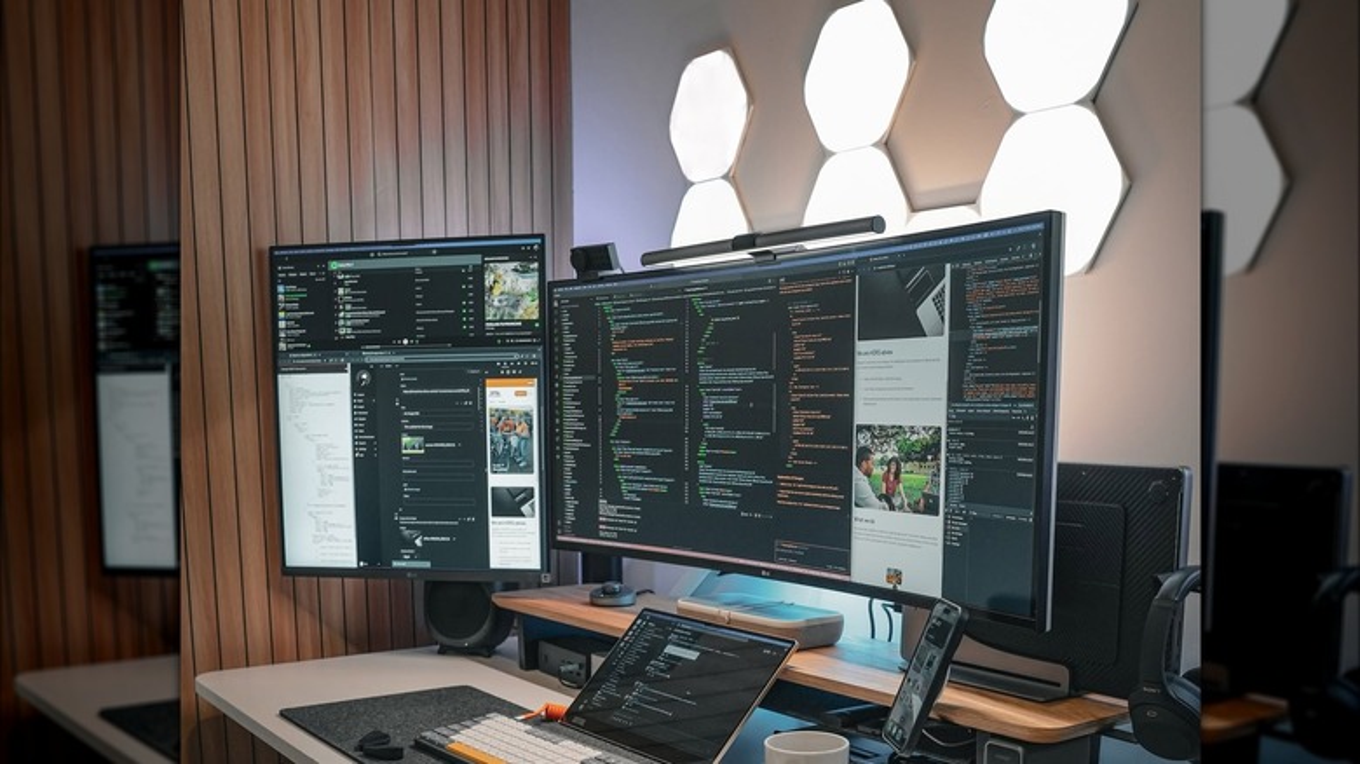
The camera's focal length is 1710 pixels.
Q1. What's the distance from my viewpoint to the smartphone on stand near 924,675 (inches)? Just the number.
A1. 71.4

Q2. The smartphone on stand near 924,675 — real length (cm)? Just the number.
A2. 16.8

